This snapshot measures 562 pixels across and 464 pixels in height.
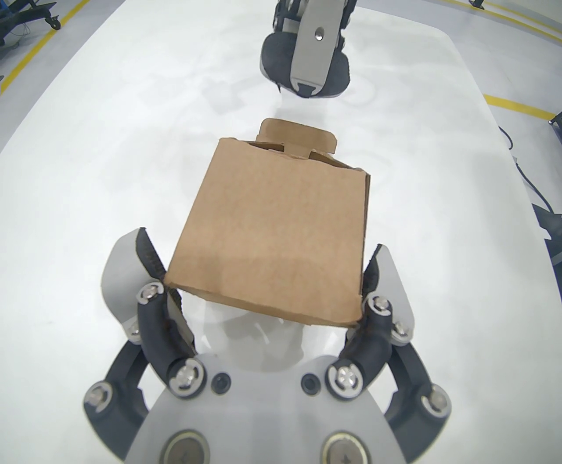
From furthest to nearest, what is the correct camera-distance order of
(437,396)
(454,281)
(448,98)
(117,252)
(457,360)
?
(448,98) > (454,281) > (457,360) > (117,252) > (437,396)

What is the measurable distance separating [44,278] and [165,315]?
0.162 m

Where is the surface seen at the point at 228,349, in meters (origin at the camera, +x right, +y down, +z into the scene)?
(-0.029, 0.081, 0.148)

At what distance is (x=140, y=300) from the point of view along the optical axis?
7.7 cm

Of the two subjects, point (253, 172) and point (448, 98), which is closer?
point (253, 172)

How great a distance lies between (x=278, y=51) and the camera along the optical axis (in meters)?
0.126

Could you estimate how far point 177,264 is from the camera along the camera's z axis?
0.288 feet

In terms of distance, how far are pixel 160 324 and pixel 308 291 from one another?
57mm

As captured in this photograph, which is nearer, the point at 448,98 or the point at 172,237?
the point at 172,237

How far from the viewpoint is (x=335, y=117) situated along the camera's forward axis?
0.796ft

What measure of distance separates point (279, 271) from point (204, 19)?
41.9cm

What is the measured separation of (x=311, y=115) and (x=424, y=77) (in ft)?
0.704

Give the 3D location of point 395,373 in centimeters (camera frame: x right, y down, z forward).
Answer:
(4.8, 5.2, 7.7)

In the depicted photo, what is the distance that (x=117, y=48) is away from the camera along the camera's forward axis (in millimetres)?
265

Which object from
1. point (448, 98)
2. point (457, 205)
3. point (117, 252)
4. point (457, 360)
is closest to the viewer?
point (117, 252)

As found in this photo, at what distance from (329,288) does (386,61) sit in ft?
1.263

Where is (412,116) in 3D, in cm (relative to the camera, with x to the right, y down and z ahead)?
(18.4, -15.2, 25.7)

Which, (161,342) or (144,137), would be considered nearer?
(161,342)

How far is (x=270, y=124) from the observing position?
20.4cm

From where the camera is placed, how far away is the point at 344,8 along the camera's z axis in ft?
0.359

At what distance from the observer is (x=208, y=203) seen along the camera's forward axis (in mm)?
99

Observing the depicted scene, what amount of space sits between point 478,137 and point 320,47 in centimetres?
28.5

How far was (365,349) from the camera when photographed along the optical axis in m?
0.067
